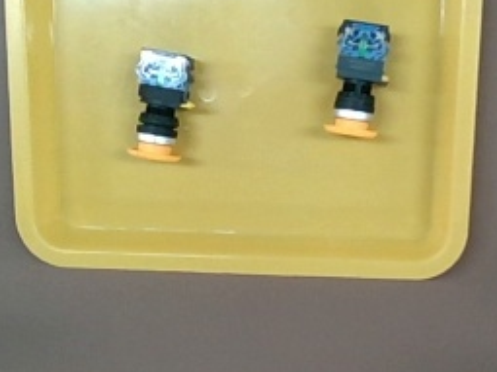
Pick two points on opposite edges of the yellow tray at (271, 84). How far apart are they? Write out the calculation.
Physical size ≈ 33.6 cm
Endpoints: (10, 77), (473, 91)
Apparent size = √((473 − 10)² + (91 − 77)²) = 463 px
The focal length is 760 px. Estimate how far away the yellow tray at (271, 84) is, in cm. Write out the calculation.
Depth = focal length × physical size ÷ apparent size = 760 × 33.6 ÷ 463 = 55.2 cm
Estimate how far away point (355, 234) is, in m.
0.584
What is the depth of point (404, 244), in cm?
58.2
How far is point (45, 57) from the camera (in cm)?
56.0
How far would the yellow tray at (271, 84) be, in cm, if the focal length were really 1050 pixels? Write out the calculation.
Depth = focal length × physical size ÷ apparent size = 1050 × 33.6 ÷ 463 = 76.2 cm
